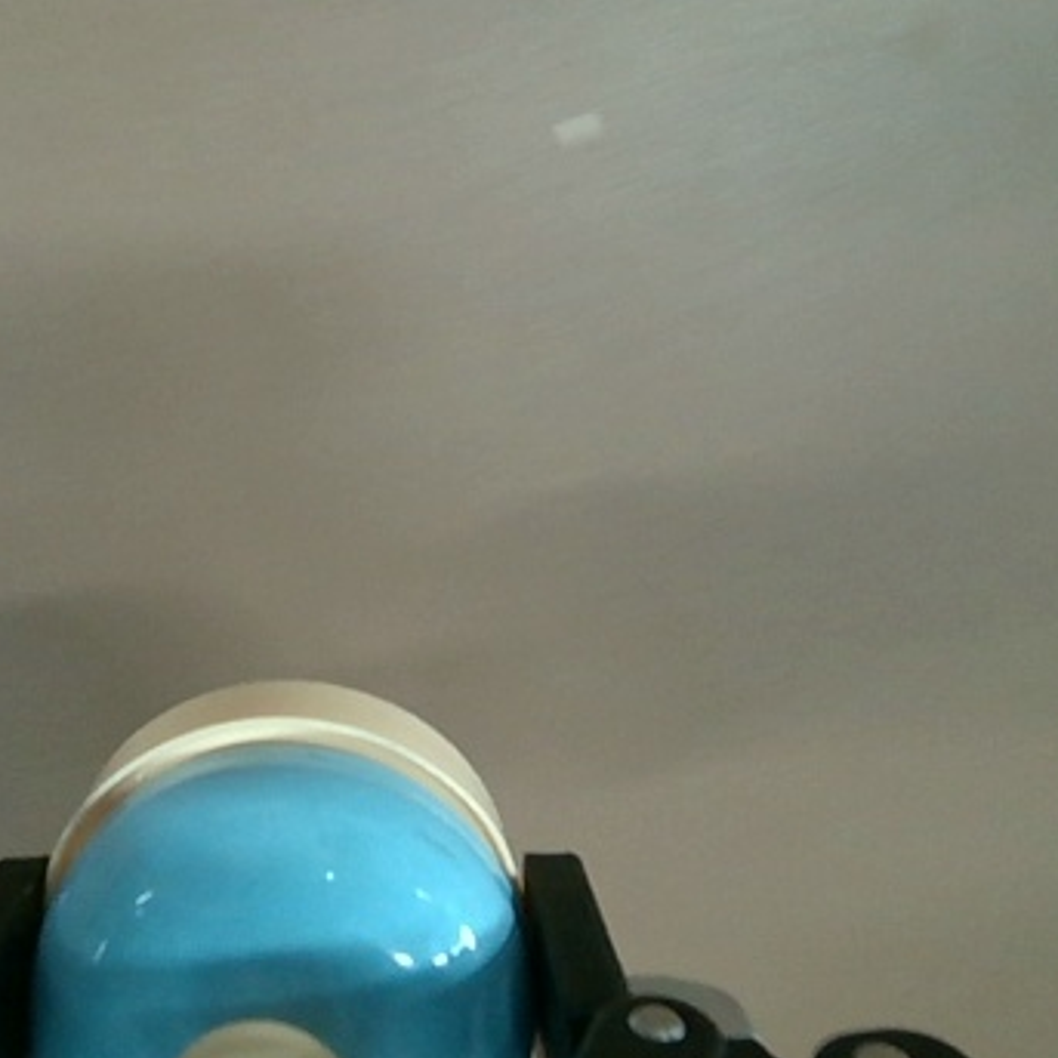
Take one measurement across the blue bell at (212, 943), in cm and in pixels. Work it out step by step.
Actual size ≈ 5.4 cm
Edge pixels: (41, 943), (525, 943)
Size in pixels = 525 - 41 = 484 px
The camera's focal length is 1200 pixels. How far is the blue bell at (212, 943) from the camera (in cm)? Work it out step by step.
Depth = focal length * actual size / size in pixels = 1200 * 5.4 / 484 = 13.4 cm
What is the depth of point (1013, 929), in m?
0.278
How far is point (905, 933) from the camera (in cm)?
27.6
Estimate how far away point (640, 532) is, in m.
0.254
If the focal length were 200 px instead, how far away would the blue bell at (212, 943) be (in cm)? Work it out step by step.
Depth = focal length * actual size / size in pixels = 200 * 5.4 / 484 = 2.2 cm
